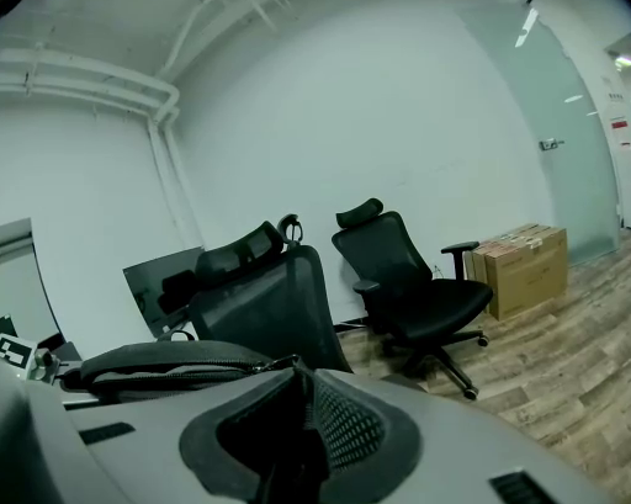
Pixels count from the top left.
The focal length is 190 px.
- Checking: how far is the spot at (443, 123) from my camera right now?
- Seen from the camera, the spot at (443, 123) lies at a depth of 1.16 m.
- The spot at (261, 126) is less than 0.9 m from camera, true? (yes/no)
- No
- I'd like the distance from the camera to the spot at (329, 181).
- The spot at (329, 181) lies at roughly 1.43 m from the camera.
